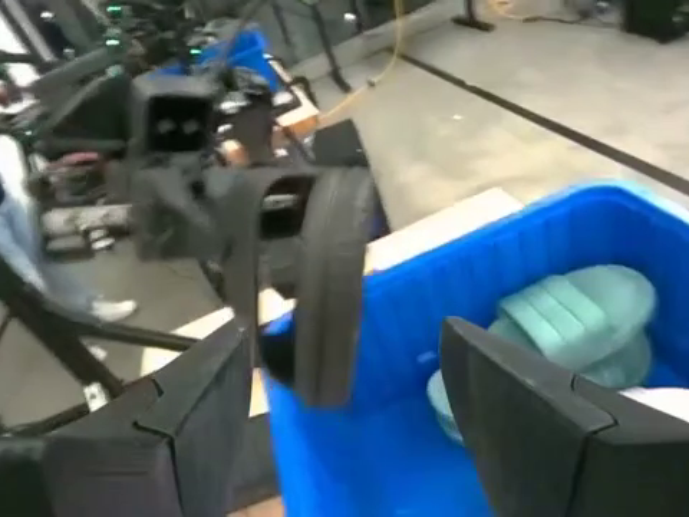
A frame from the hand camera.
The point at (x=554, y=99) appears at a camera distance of 285.5 centimeters.
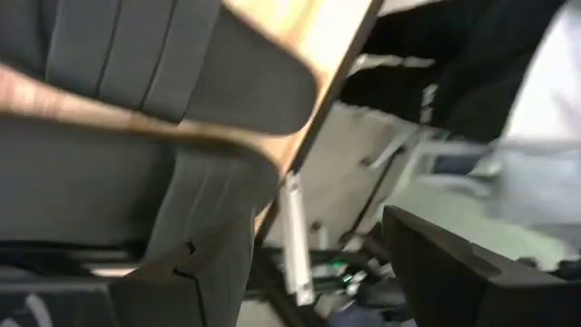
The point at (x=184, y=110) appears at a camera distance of 17.1 centimeters.
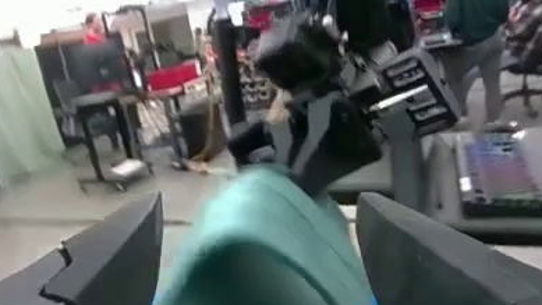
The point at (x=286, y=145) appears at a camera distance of 30.3 centimeters.
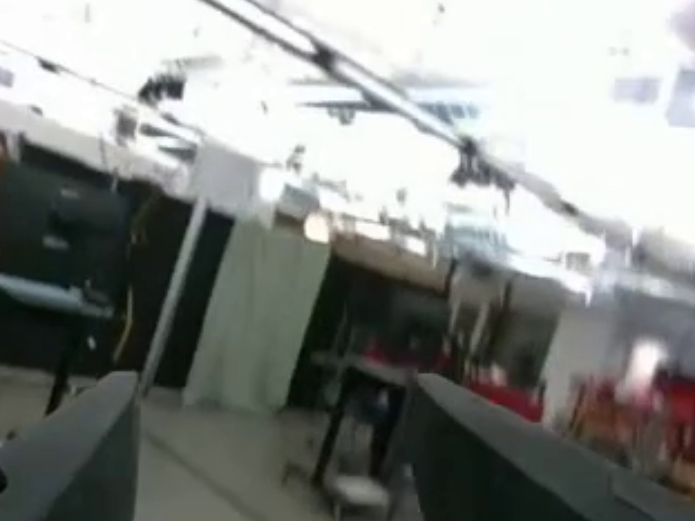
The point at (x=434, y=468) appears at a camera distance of 9.7 centimeters.
